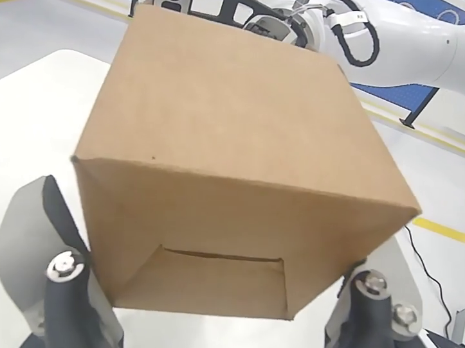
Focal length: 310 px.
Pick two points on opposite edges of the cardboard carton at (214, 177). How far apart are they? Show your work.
Physical span ~ 8.4 cm
Edge pixels: (80, 140), (397, 229)
Span in the image = sqrt((397 - 80)**2 + (229 - 140)**2) = 329 px
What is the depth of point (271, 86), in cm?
9.9
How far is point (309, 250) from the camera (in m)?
0.09
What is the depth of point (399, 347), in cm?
8.2
